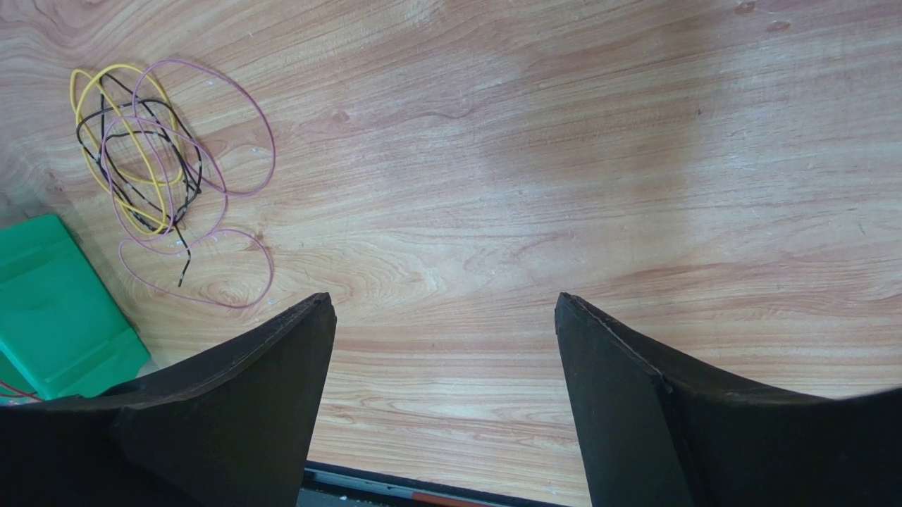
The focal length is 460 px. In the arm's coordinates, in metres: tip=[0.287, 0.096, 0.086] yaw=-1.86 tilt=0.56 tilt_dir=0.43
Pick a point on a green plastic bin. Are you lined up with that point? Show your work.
Green plastic bin: at (73, 351)
Spot straight below the gripper: (505, 223)
Error right in the picture ~ -0.333 m
Error up in the picture ~ -0.144 m
Picture right, in the arm's axes = (cos(yaw), sin(yaw)) = (cos(-1.86), sin(-1.86)) = (-0.285, -0.958)
Picture up, in the arm's axes = (-sin(yaw), cos(yaw)) = (0.958, -0.285)
Move = error right * picture right + error up * picture up = -0.333 * (-0.285, -0.958) + (-0.144) * (0.958, -0.285) = (-0.043, 0.360) m
New position = tip + move = (0.287, 0.096) + (-0.043, 0.360) = (0.244, 0.456) m
Length of the move = sqrt((-0.043)**2 + 0.360**2) = 0.363 m
Lined up (within 0.02 m)? 0.363 >= 0.02, so no
